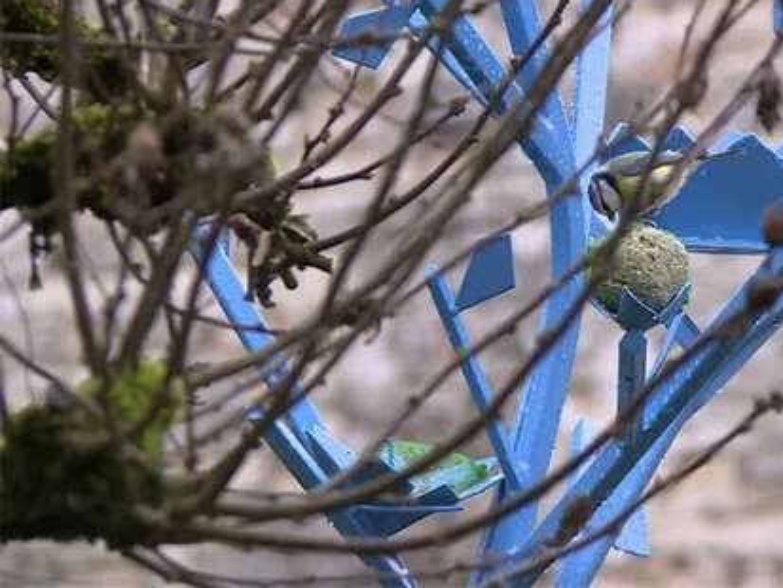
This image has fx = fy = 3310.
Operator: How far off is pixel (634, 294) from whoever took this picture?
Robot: About 7.6 ft.
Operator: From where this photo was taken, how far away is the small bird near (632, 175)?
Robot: 7.5 ft or so.
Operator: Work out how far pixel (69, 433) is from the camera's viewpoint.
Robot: 6.2 ft or so.
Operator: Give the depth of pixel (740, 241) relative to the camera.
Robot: Somewhere near 8.1 ft.
